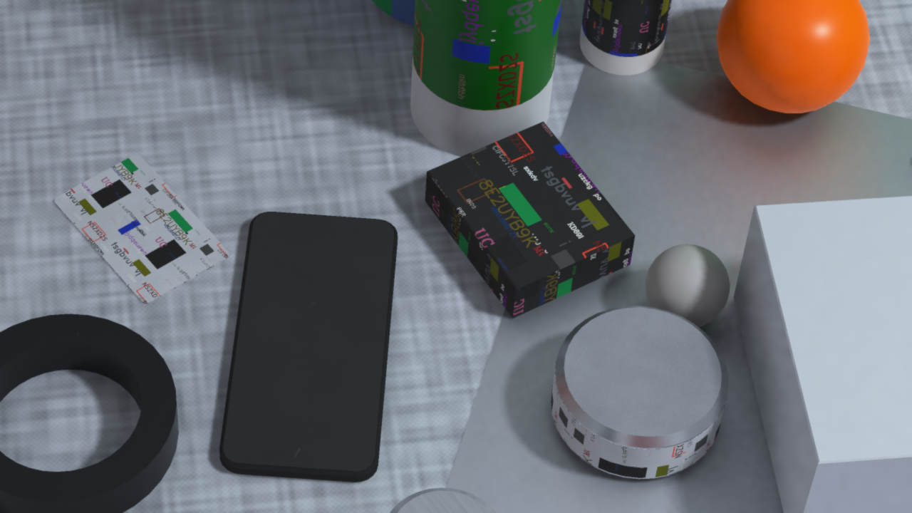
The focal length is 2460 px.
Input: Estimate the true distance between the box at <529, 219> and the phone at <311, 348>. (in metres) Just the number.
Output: 0.13
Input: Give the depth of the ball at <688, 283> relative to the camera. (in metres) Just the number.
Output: 1.23
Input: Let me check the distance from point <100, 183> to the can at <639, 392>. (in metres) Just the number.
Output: 0.31
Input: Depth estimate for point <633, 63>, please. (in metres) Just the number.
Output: 1.36
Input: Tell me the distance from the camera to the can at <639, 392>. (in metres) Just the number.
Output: 1.19
